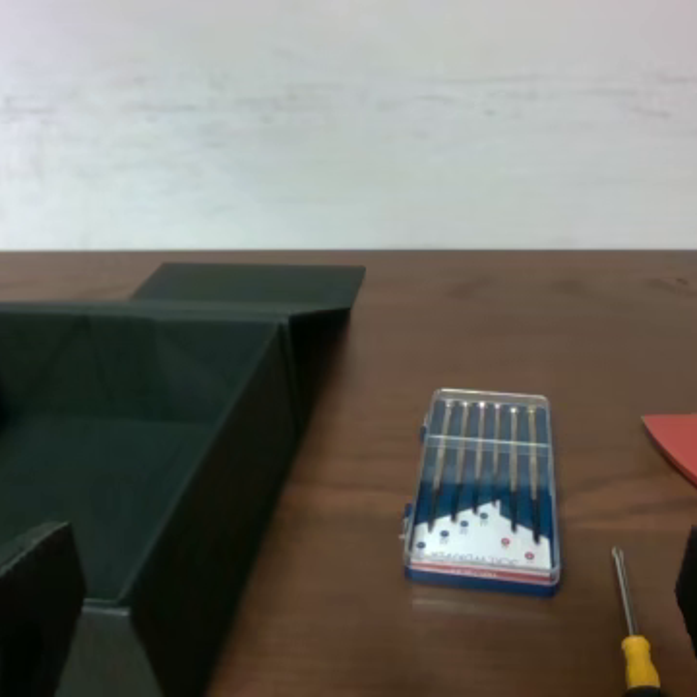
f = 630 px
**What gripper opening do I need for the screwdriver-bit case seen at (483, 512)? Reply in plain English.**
Width-wise, the screwdriver-bit case seen at (483, 512) comes in at 6.9 centimeters.

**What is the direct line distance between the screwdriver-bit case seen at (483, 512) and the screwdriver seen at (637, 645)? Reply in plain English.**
The 3D distance between the screwdriver-bit case seen at (483, 512) and the screwdriver seen at (637, 645) comes to 9.1 centimeters.

